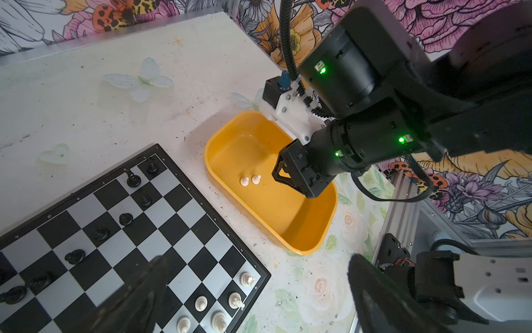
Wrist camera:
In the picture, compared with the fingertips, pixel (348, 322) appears lower.
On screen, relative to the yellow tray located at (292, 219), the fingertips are lower.
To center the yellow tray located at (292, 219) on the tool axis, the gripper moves 7.0 cm right and 17.9 cm down.
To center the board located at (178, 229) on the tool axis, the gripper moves 12.1 cm left and 12.9 cm down.
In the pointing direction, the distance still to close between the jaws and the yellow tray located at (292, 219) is 22.4 cm.
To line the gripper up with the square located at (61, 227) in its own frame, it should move 25.2 cm left and 9.3 cm down.
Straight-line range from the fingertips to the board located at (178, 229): 23.3 cm.
